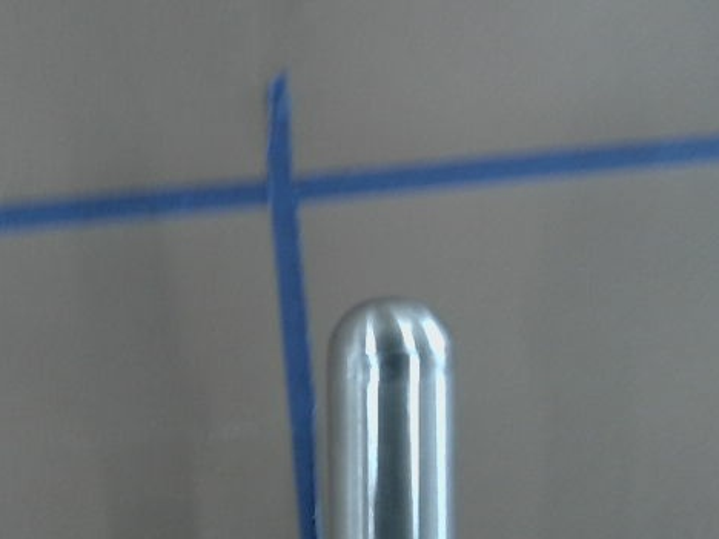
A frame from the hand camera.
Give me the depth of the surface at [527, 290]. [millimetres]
That's 251mm.
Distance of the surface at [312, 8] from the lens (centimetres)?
24.1cm, roughly.
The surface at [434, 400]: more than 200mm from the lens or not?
no
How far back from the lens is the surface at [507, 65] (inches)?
9.8in.
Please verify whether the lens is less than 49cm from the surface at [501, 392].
yes
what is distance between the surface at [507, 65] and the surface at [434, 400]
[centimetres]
My estimate is 15.8cm.
